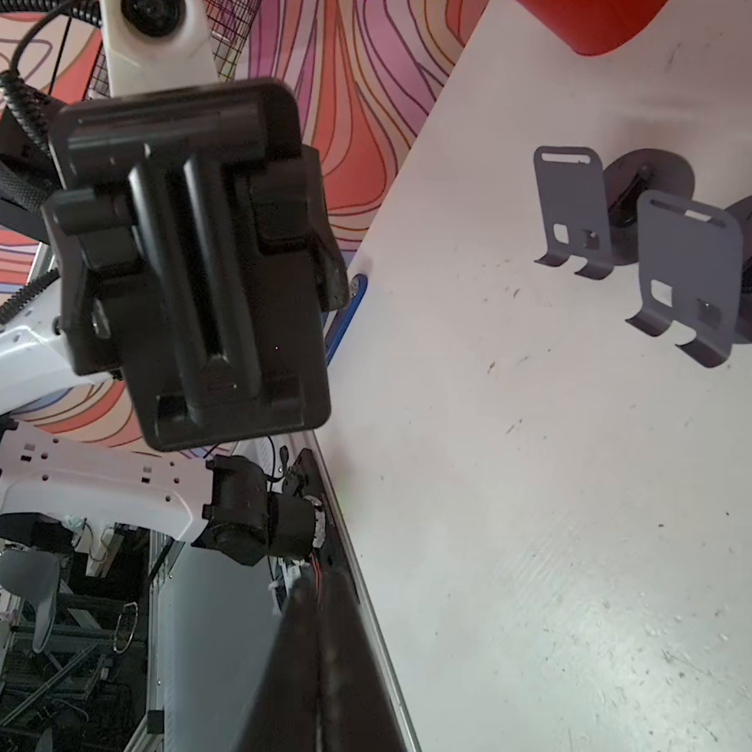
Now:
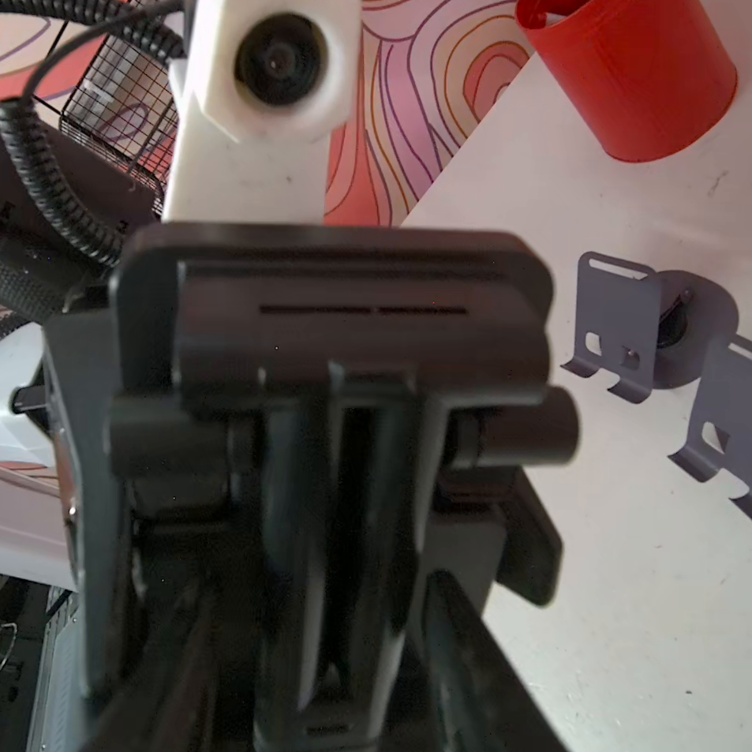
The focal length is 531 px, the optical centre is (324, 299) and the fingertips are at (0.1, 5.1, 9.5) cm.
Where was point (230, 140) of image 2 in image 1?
[135, 66]
